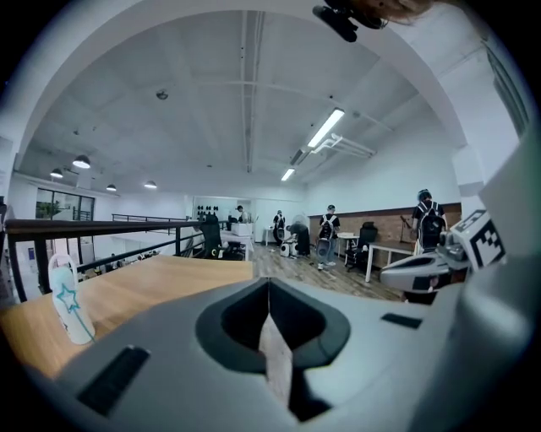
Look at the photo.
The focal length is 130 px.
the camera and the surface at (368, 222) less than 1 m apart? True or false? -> false
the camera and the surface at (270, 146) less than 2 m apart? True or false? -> false
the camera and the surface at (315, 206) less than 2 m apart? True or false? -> false
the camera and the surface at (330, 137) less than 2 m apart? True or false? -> false
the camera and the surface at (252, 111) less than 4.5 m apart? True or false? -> true
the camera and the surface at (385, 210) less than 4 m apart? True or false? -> true
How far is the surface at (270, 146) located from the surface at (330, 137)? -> 1.90 m
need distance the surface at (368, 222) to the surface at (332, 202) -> 1.55 m
